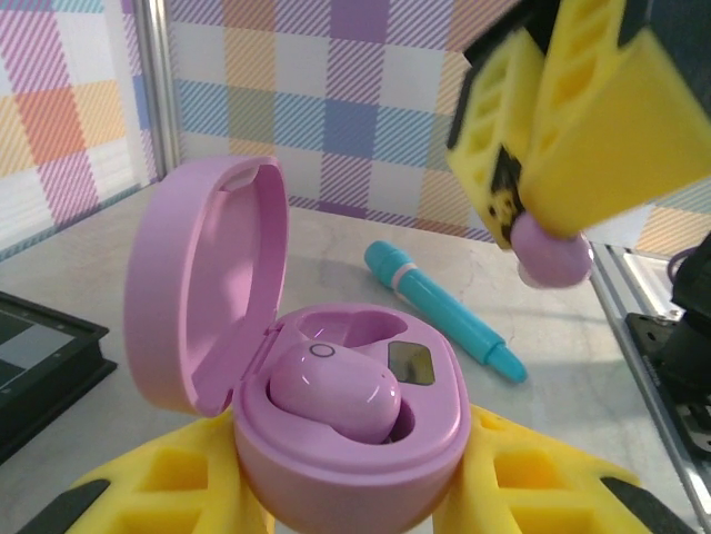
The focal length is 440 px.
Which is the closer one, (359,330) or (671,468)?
(359,330)

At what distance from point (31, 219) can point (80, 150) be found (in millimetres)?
126

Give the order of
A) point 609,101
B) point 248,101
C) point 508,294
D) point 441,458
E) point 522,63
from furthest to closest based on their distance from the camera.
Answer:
point 248,101 > point 508,294 > point 522,63 > point 609,101 > point 441,458

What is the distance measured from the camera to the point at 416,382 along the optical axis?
0.07m

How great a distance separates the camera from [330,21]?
0.65 meters

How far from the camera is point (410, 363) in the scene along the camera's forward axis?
0.268ft

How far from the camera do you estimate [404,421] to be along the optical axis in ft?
0.22

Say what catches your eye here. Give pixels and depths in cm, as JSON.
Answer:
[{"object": "open pink charging case", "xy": [347, 473], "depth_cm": 5.6}]

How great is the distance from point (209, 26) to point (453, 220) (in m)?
0.51

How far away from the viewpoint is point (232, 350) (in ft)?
0.28

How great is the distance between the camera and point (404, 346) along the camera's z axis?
88 millimetres

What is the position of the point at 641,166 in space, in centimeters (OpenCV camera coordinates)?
(5.9, -2.1, 8.7)

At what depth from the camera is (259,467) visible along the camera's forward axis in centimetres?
6.0

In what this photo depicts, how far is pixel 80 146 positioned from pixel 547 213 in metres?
0.71

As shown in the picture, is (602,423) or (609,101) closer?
(609,101)

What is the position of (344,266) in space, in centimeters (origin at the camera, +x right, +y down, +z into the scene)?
(-0.6, -0.3, 56.7)

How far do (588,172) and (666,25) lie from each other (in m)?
0.03

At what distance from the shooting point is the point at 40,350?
13.18 inches
